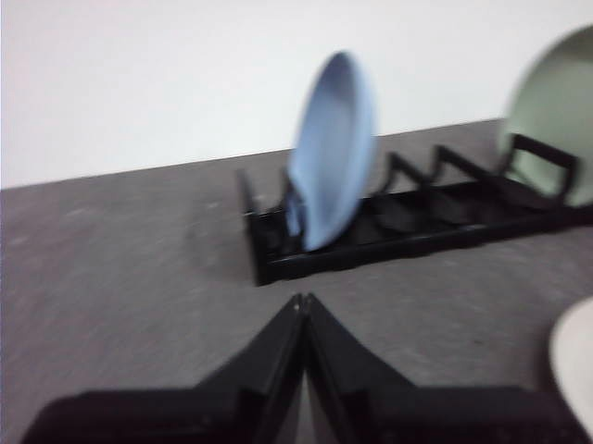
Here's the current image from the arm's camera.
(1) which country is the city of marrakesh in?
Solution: morocco
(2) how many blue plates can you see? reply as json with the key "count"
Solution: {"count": 1}
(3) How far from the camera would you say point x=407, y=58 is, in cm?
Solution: 74.5 cm
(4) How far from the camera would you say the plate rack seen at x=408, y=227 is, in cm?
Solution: 43.3 cm
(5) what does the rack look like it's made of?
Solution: it looks like black plastic or painted metal.
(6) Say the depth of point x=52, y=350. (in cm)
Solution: 34.3 cm
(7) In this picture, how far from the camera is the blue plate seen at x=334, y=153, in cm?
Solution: 44.8 cm
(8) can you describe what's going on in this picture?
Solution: a dark gripper pokes in from the bottom edge, over a dark grey surface with a plain pale wall behind it. a black rack sits toward the back holding a blue plate and a pale greenish one. part of something white and rounded shows at the right edge.
